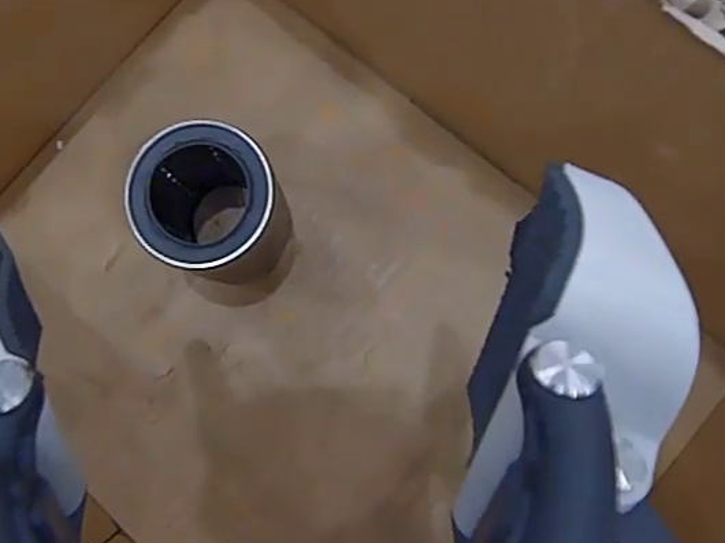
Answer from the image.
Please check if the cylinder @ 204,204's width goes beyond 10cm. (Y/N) N
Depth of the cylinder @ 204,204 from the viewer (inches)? 10.6
